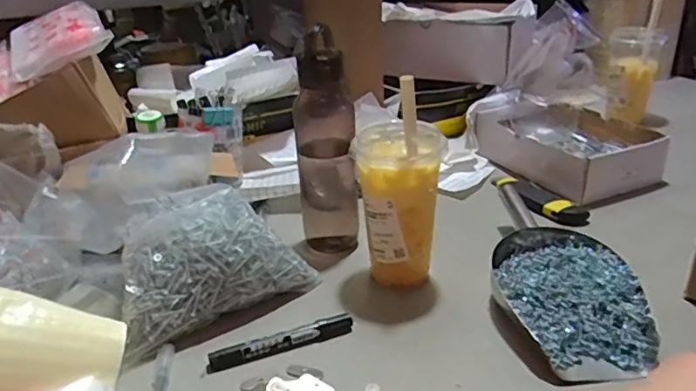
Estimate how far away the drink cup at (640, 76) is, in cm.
99.0
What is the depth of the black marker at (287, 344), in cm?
49.9
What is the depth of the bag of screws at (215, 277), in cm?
55.8
